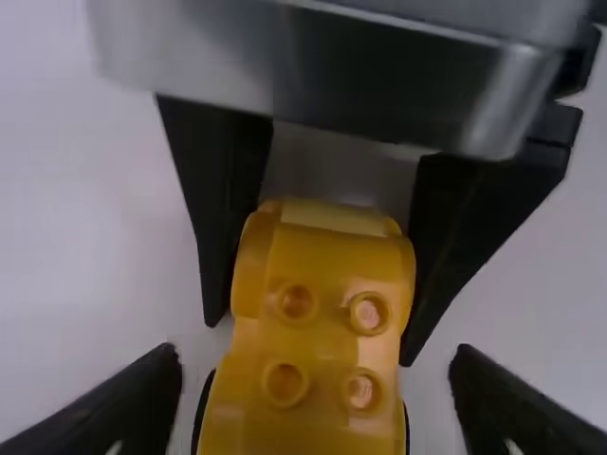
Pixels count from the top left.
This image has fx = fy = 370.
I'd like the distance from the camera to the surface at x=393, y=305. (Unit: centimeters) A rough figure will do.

9 centimeters.

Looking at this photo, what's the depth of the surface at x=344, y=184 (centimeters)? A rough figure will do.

16 centimeters.

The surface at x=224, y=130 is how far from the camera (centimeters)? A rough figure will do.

9 centimeters.

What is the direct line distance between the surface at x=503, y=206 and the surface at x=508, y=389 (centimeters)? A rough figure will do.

5 centimeters.

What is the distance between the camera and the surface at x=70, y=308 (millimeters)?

132 millimeters.

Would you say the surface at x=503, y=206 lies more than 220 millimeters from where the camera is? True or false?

False.

